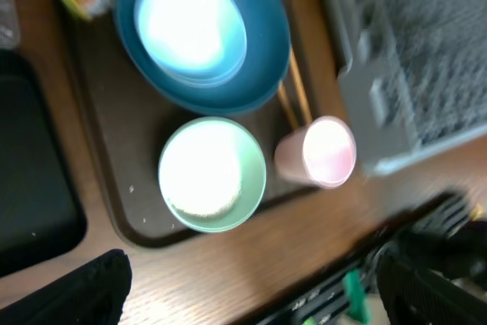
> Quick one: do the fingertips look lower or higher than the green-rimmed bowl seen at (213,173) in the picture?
Lower
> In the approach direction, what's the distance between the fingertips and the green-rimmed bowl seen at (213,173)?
Approx. 23.6 centimeters
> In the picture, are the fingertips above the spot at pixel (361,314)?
Yes
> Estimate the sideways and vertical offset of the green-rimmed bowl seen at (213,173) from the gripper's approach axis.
4.8 centimeters left; 9.2 centimeters down
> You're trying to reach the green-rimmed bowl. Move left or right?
Left
